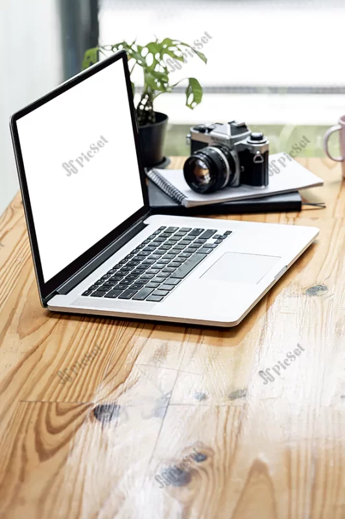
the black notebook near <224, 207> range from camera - 162 cm
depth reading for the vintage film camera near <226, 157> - 163 cm
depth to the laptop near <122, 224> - 150 cm
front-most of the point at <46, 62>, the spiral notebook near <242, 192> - The spiral notebook near <242, 192>
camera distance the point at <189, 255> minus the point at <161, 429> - 29 cm
